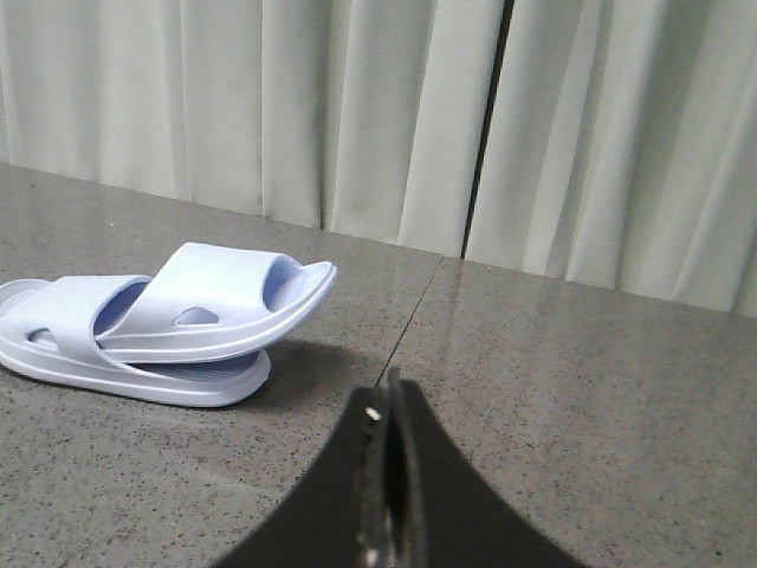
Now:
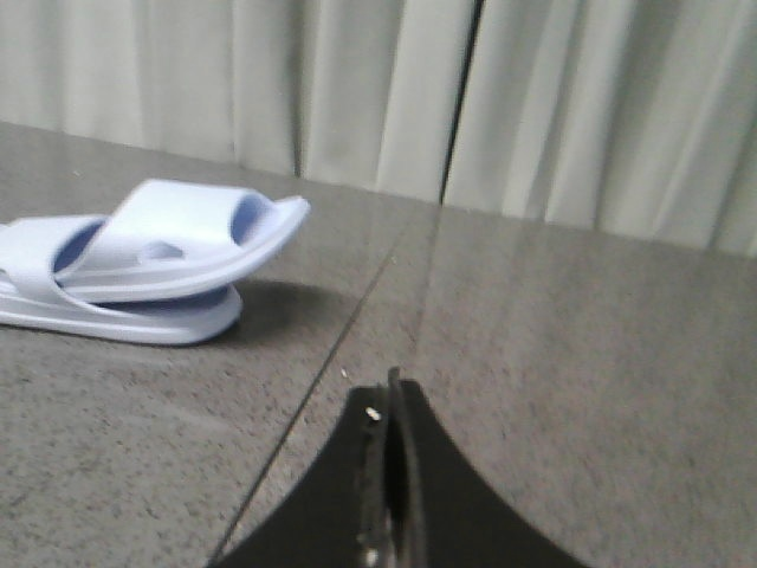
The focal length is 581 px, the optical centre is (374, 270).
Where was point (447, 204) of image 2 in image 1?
[468, 260]
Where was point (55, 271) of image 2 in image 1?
[95, 331]
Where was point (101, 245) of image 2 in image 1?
[140, 308]
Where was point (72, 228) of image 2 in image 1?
[112, 288]
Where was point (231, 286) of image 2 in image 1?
[262, 350]
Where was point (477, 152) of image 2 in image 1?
[499, 211]
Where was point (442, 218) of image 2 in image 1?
[464, 275]
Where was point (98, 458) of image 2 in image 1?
[135, 526]
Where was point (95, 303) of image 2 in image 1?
[133, 364]
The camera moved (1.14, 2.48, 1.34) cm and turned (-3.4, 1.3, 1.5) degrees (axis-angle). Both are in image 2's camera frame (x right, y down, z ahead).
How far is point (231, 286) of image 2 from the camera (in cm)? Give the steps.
Match in image 1: (262, 350)
Lens distortion: small
With the camera's turn undone = (262, 350) rotated by (3.4, -1.3, -1.5) degrees = (251, 318)
Parallax in y = 318 - 286 = 32 px
Pixels from centre = 318 - 270 = 48 px
Depth = (focal length * move down - pixels from centre * move ahead) / parallax = (581 * 2.48 - 48 * 1.34) / 32 = (1440.88 - 64.32) / 32 = 1376.56 / 32 = 43.0 cm
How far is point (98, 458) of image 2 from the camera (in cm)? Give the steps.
Match in image 1: (135, 526)
Lens distortion: small
With the camera's turn undone = (135, 526) rotated by (3.4, -1.3, -1.5) degrees = (132, 494)
Parallax in y = 494 - 458 = 36 px
Pixels from centre = 494 - 270 = 224 px
Depth = (focal length * move down - pixels from centre * move ahead) / parallax = (581 * 2.48 - 224 * 1.34) / 36 = (1440.88 - 300.16) / 36 = 1140.72 / 36 = 31.7 cm
